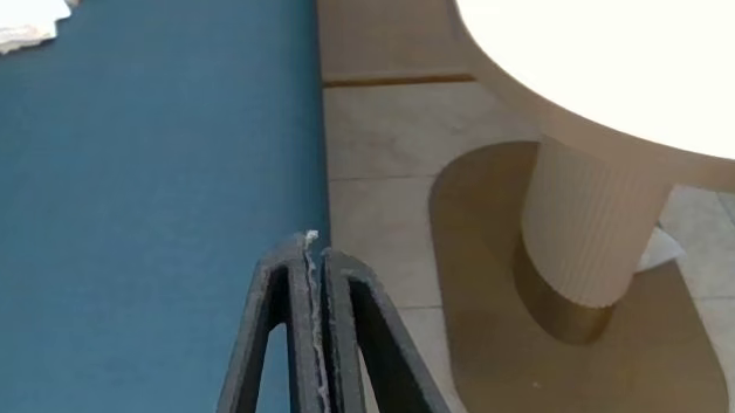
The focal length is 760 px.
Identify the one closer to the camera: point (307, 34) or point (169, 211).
point (169, 211)
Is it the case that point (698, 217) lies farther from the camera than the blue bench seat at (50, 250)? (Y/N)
Y
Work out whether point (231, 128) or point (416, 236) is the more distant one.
point (416, 236)
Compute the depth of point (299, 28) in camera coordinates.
about 102.2 centimeters
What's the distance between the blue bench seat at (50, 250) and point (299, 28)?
about 47.3 centimeters
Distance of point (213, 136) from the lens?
about 83.2 centimeters
